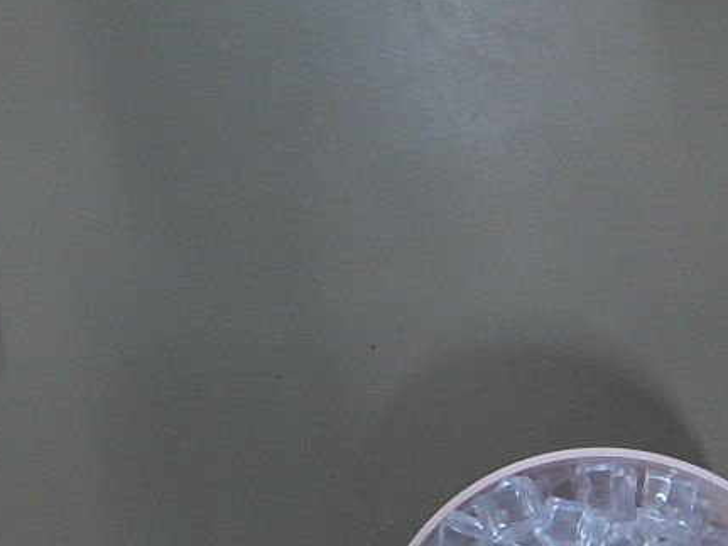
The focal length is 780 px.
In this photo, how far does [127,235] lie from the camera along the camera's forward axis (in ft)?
1.473

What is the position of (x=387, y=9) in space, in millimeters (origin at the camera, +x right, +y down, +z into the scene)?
(13, -149, 446)

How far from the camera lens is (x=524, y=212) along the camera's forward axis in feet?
1.397

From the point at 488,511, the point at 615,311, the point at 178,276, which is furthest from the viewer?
the point at 178,276

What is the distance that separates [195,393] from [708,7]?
35.2 cm

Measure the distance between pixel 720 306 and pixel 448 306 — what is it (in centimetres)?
14.4

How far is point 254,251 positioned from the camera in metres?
0.440

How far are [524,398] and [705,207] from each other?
141 millimetres

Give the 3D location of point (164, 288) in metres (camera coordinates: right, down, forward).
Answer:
(-0.112, 0.009, 0.443)

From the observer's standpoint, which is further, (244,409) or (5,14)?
(5,14)

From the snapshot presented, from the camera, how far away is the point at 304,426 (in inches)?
16.79

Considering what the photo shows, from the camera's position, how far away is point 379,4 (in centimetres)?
44.7

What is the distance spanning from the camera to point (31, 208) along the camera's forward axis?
1.499 ft

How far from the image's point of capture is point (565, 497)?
0.346 meters

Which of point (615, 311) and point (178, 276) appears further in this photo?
point (178, 276)

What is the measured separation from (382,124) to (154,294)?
16.0 centimetres

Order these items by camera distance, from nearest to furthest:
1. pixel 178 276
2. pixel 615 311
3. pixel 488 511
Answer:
pixel 488 511
pixel 615 311
pixel 178 276

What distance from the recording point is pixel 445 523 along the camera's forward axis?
1.080 feet

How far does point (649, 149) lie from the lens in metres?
0.422

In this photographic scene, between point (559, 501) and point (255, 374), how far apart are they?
0.178m

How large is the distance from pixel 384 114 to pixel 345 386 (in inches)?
6.02

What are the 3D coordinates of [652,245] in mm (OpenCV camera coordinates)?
(155, -14, 416)

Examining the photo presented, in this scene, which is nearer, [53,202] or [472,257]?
[472,257]
